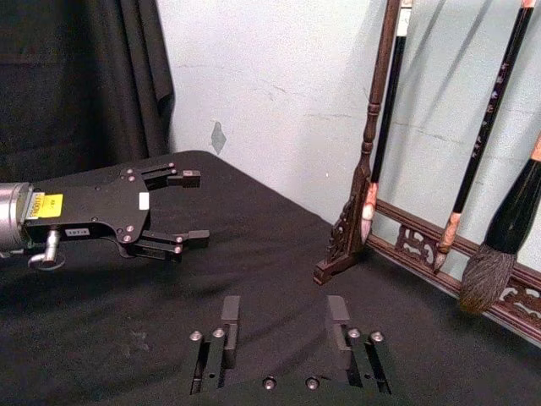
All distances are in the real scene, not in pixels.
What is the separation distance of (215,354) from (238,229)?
0.38 meters

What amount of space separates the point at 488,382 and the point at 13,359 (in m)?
0.43

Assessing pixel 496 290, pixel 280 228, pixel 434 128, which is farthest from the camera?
pixel 280 228

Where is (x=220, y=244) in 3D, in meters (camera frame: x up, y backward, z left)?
(-0.058, -0.470, 0.068)

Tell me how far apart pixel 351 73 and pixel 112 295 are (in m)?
0.40

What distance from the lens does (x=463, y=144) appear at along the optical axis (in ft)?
1.09

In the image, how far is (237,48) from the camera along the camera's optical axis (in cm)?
60.4

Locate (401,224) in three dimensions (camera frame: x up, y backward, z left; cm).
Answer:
(-2.2, -34.4, -13.8)

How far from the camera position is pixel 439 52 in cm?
32.5

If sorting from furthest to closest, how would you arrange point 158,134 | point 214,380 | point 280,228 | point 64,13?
point 158,134 > point 64,13 > point 280,228 > point 214,380

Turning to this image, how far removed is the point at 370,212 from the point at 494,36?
0.623 ft

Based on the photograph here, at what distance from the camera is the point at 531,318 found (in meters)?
0.27

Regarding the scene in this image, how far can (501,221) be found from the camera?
245 millimetres

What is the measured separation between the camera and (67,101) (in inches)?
30.82

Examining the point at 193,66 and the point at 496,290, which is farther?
the point at 193,66

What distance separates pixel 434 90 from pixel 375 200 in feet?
0.41

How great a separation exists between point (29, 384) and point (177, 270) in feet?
0.58

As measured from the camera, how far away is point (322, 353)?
0.32m

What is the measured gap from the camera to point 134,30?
786 millimetres

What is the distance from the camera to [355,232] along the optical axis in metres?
0.39

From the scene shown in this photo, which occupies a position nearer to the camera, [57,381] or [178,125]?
[57,381]

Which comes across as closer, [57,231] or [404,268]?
[57,231]

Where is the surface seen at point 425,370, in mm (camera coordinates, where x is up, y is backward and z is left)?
(-153, -301, -143)
